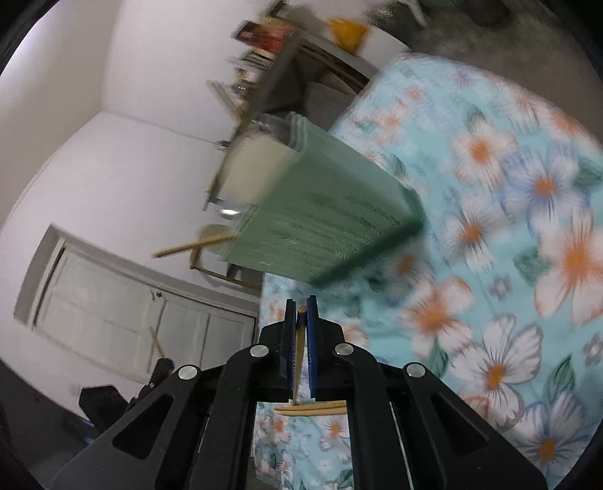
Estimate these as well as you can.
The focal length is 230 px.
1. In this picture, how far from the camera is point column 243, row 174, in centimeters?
14.0 centimeters
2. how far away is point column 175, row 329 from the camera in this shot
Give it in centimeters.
156.8 centimeters
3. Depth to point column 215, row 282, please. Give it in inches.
66.8 inches
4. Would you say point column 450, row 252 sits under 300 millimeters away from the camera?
yes
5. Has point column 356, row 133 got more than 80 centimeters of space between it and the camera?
no
